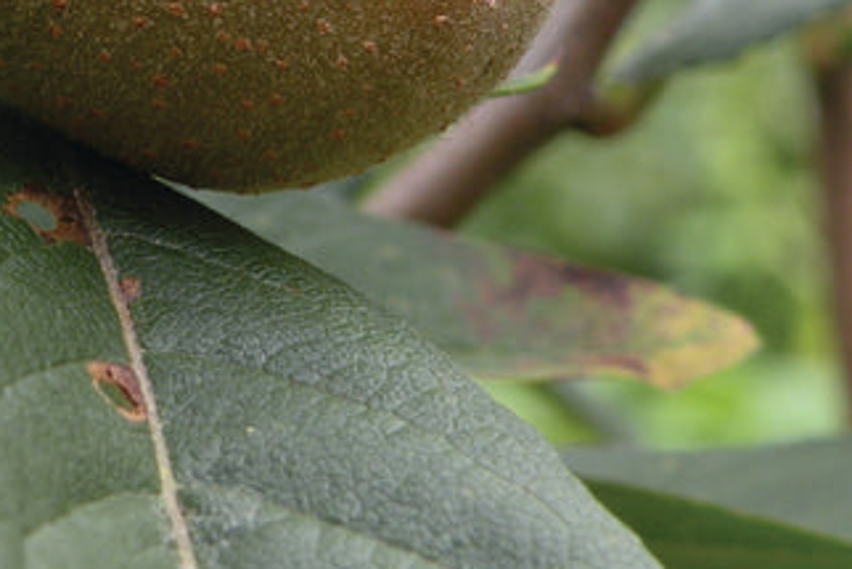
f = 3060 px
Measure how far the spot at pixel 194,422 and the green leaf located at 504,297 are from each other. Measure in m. 0.054 meters
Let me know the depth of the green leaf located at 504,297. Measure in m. 0.194 meters
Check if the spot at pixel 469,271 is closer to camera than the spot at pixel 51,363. no
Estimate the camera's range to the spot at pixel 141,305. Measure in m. 0.148 meters
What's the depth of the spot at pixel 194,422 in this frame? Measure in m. 0.143 meters
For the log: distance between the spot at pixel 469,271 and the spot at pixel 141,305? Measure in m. 0.051 meters
